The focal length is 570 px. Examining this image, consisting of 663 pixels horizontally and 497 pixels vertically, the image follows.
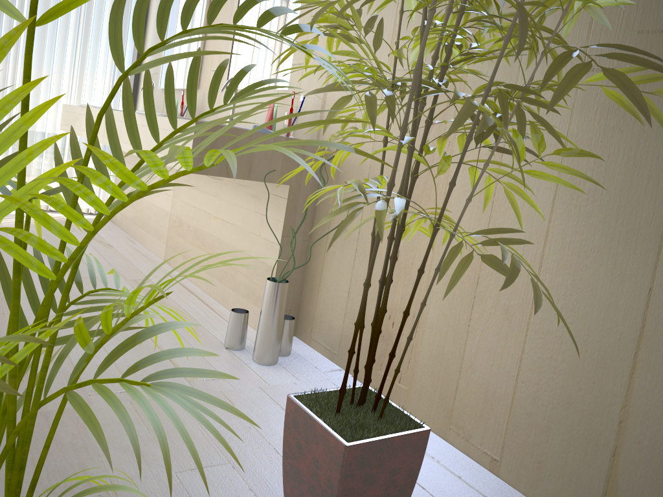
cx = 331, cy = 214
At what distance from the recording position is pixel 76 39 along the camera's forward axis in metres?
3.88

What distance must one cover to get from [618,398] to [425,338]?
0.58 m

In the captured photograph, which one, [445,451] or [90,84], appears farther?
[90,84]

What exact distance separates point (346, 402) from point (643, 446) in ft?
2.08

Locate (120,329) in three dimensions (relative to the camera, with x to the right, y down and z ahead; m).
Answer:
(-0.26, 0.14, 0.72)

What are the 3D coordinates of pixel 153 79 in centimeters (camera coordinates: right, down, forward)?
(-125, -94, 401)

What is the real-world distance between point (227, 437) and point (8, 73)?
3.26 metres

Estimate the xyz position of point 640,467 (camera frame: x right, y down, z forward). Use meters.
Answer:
(0.64, 0.53, 1.19)

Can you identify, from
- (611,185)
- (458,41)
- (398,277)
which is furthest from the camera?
(398,277)

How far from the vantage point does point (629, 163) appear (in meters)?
1.25

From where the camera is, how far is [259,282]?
228cm

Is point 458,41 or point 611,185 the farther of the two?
point 611,185

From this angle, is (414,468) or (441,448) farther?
(441,448)

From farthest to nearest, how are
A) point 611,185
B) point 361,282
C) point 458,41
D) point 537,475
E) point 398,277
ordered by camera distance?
point 361,282 > point 398,277 > point 537,475 > point 611,185 > point 458,41

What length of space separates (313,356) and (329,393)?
988mm

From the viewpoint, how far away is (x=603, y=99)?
1.31 m

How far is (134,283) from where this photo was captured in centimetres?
265

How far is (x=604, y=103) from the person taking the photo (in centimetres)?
131

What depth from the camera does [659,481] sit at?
1157 mm

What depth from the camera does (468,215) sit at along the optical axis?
161 centimetres

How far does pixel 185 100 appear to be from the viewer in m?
3.47

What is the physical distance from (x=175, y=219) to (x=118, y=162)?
8.84 feet

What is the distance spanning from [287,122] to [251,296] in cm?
71
